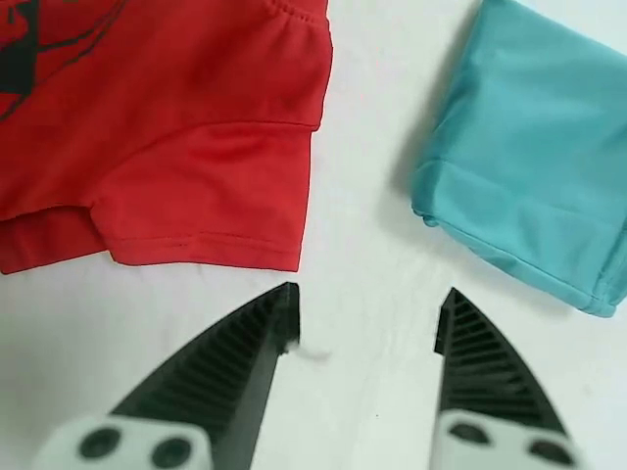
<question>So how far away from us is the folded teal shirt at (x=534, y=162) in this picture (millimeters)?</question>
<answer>246</answer>
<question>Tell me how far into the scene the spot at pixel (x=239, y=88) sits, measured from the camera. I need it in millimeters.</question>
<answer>243</answer>
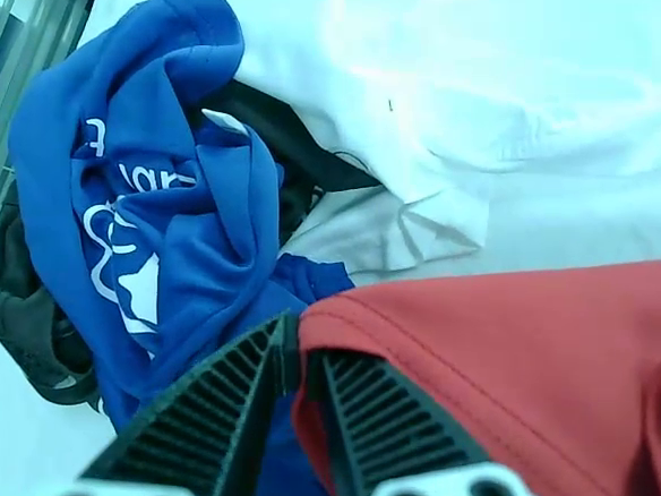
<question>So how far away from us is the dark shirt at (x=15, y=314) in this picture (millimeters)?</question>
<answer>202</answer>
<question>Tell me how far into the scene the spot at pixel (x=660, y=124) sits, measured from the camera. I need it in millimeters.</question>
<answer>182</answer>
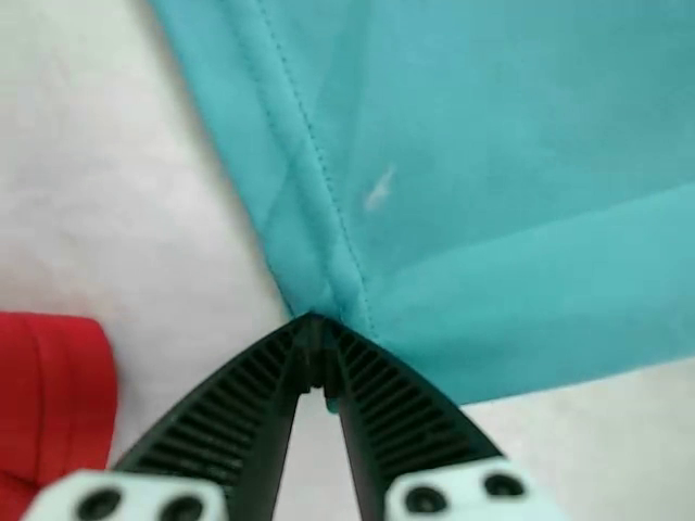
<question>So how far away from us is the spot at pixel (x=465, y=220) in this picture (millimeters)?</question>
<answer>115</answer>
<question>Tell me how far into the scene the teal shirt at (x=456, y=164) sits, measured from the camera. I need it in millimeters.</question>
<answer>112</answer>
